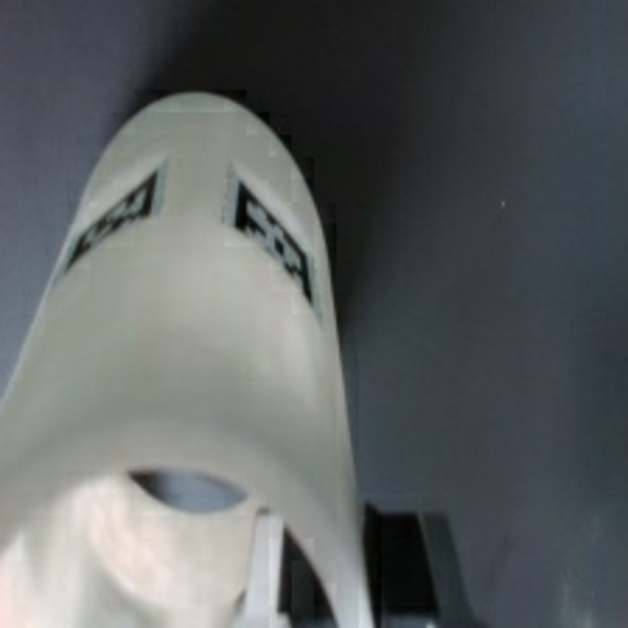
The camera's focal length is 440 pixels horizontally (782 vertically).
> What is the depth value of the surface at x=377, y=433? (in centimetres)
roughly 17 cm
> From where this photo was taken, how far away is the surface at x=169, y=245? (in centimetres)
roughly 8 cm
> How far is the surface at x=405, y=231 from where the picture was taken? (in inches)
roughly 6 in
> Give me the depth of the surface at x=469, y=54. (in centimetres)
roughly 15 cm
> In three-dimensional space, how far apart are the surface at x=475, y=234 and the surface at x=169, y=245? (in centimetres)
roughly 11 cm
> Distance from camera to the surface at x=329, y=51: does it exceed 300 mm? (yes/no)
no
